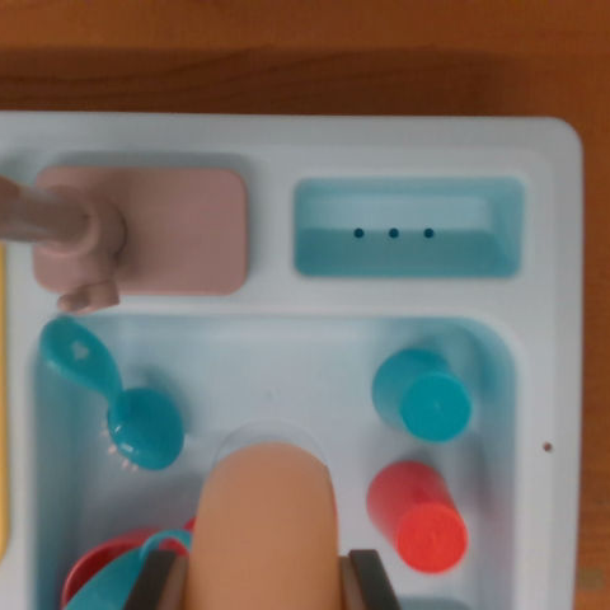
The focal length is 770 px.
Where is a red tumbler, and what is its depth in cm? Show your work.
Pixel: (411, 507)
Edge pixels: (384, 534), (452, 500)
Size in pixels = sqrt((452 - 384)^2 + (534 - 500)^2) = 76 px
Real size ≈ 3.4 cm
Depth = focal length * real size / size in pixels = 770 * 3.4 / 76 = 34.4 cm
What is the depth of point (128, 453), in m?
0.346
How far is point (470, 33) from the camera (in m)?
0.409
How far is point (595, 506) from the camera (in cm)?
42.2
